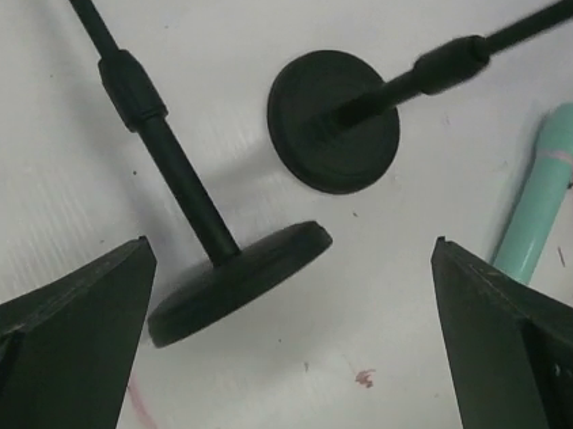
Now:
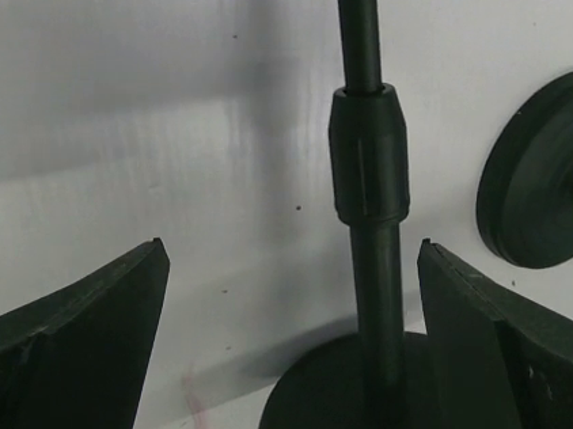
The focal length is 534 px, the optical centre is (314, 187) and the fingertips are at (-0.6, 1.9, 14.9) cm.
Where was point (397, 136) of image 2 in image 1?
[135, 67]
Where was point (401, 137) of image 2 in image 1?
[138, 68]
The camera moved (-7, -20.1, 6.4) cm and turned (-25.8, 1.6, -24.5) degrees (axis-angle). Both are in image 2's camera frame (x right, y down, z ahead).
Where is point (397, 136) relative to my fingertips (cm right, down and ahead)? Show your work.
Match in image 1: (135, 67)
Lens distortion: small
With the camera's turn undone = (135, 67) rotated by (25.8, -1.6, 24.5) degrees = (212, -329)
Parallax in y = -329 − 136 = -465 px
Pixels from centre = -329 − 187 = -516 px
Depth = (focal length × move down − pixels from centre × move ahead) ÷ parallax = (534 × (-20.1) − (-516) × 6.4) ÷ (-465) = (-10733.4 − (-3302.4)) ÷ (-465) = -7431 ÷ (-465) = 16.0 cm
Right of the camera = (x − centre x) × depth ÷ focal length = (397 − 314) × 16.0 ÷ 534 = 2.5 cm
Down from the camera = (y − centre y) × depth ÷ focal length = (136 − 187) × 16.0 ÷ 534 = -1.5 cm
Offset = (right, down, depth) − fingertips = (2.5, -1.5, 16.0) − (-0.6, 1.9, 14.9) = (3.1, -3.4, 1.1) cm
Between the fingers? no
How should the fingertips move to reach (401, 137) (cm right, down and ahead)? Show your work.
Match in image 1: (138, 68)
Lens distortion: small
With the camera's turn undone = (138, 68) rotated by (25.8, -1.6, 24.5) degrees = (215, -326)
Parallax in y = -326 − 137 = -463 px
Pixels from centre = -326 − 187 = -513 px
Depth = (focal length × move down − pixels from centre × move ahead) ÷ parallax = (534 × (-20.1) − (-513) × 6.4) ÷ (-463) = (-10733.4 − (-3283.2)) ÷ (-463) = -7450.2 ÷ (-463) = 16.1 cm
Right of the camera = (x − centre x) × depth ÷ focal length = (401 − 314) × 16.1 ÷ 534 = 2.6 cm
Down from the camera = (y − centre y) × depth ÷ focal length = (137 − 187) × 16.1 ÷ 534 = -1.5 cm
Offset = (right, down, depth) − fingertips = (2.6, -1.5, 16.1) − (-0.6, 1.9, 14.9) = (3.2, -3.4, 1.2) cm
Between the fingers? no
